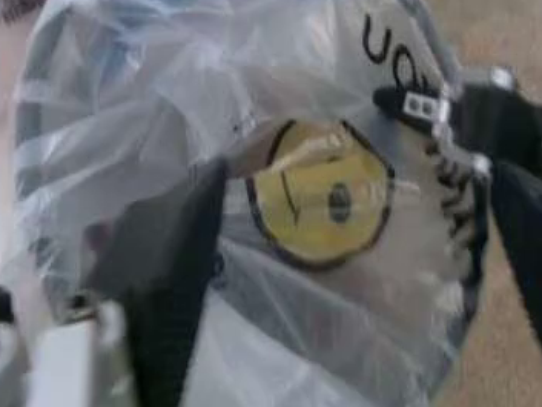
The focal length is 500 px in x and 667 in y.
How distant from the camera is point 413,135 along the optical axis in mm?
287

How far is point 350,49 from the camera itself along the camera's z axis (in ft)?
0.98

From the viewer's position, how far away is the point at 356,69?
0.30 metres

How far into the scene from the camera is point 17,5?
0.45m

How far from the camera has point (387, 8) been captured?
29.7 cm

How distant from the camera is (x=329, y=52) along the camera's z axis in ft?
0.98

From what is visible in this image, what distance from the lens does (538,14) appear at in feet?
3.20
